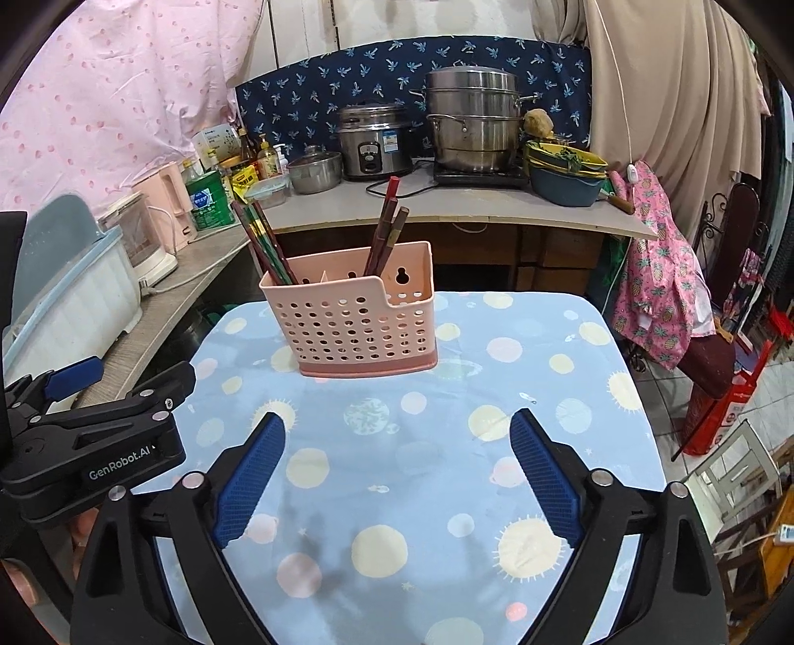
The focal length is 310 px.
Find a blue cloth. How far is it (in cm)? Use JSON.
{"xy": [398, 525], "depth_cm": 24.8}
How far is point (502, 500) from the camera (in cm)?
25.1
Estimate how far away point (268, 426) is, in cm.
10.2
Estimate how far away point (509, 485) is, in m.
0.261
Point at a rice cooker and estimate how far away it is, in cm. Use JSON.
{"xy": [373, 131], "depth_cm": 79.2}
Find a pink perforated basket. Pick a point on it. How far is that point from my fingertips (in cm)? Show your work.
Where the fingertips would meet: pixel (401, 418), depth ≈ 12.9 cm
Pink perforated basket: pixel (348, 325), depth ≈ 33.3 cm
Forward = object depth − fingertip depth = 33.3 − 12.9 = 20.4 cm
Right of the fingertips ≈ -5.6 cm
Down from the fingertips ≈ -4.5 cm
Total distance = √(forward² + right² + down²) = √(20.4² + (-5.6)² + (-4.5)²) = 21.6 cm
